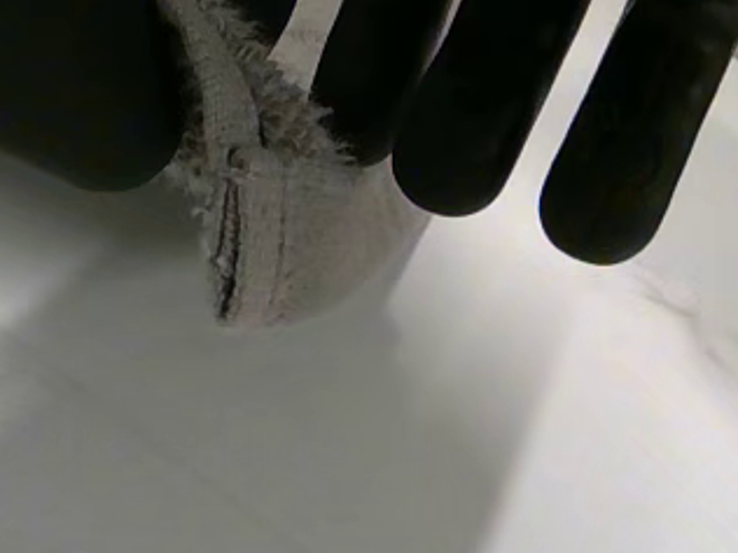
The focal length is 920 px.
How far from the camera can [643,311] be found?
0.269 meters

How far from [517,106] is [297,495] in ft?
0.263

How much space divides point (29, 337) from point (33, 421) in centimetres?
1.8

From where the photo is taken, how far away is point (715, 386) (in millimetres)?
256

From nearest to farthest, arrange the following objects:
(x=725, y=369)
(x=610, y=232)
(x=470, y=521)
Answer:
(x=610, y=232)
(x=470, y=521)
(x=725, y=369)

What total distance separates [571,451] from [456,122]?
10.7cm

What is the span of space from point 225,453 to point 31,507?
0.036m

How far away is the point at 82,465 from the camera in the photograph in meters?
0.148

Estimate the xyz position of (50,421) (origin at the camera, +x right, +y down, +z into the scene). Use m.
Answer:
(-0.053, 0.024, 0.151)

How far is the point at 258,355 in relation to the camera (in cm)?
18.5

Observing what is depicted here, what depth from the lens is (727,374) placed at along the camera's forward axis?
26.3 cm

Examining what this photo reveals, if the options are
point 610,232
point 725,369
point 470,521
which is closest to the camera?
point 610,232

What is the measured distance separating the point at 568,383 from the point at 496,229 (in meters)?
0.057

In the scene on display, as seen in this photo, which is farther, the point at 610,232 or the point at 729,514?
the point at 729,514

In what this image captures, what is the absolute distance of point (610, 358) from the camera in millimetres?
243

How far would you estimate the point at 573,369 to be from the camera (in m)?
0.232

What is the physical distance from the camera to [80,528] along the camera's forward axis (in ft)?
0.460

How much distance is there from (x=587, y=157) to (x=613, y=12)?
454 millimetres

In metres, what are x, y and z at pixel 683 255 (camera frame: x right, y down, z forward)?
(0.103, -0.007, 0.310)

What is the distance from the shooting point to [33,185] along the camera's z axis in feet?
0.625

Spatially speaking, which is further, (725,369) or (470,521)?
(725,369)

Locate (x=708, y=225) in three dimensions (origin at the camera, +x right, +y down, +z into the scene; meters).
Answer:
(0.123, -0.019, 0.340)

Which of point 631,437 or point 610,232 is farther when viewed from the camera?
point 631,437
